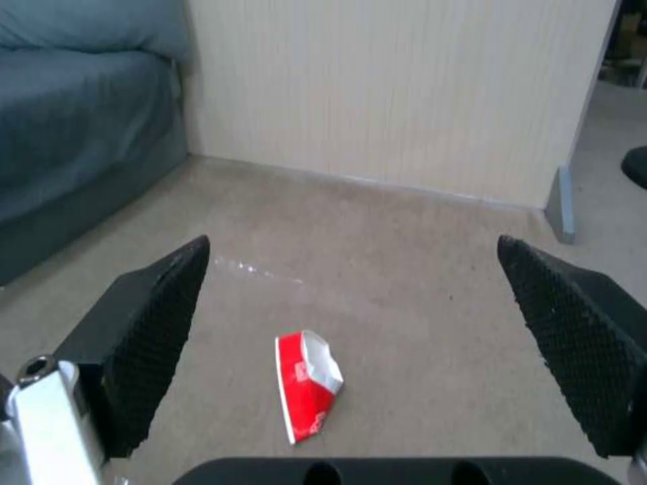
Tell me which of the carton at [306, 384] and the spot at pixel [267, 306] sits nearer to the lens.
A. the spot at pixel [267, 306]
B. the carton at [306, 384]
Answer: B
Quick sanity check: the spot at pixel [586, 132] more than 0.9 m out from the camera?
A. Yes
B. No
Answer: A
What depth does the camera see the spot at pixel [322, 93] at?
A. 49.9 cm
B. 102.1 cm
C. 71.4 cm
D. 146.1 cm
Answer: B
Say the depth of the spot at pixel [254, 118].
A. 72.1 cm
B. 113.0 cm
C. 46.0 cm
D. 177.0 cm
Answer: B
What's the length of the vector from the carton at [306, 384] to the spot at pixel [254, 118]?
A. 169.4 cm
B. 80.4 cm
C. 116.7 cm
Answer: B
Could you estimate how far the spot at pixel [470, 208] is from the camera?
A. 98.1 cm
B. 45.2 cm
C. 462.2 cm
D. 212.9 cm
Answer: A
